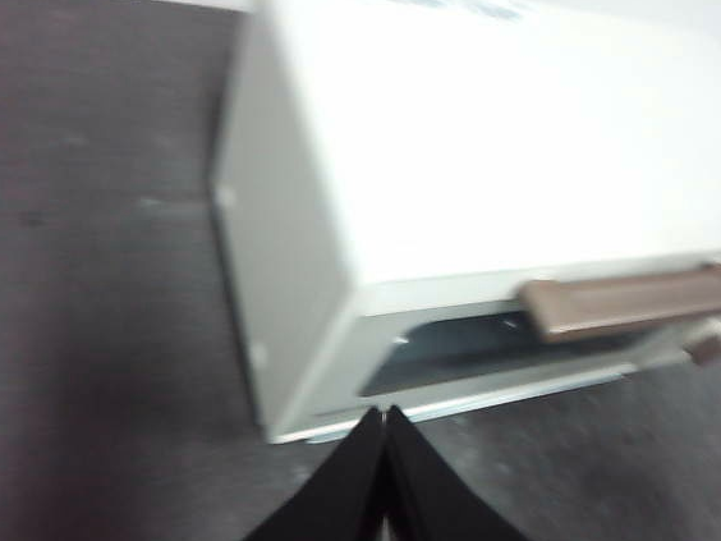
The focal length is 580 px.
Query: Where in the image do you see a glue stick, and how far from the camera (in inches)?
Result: glue stick not visible
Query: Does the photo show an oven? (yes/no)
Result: yes
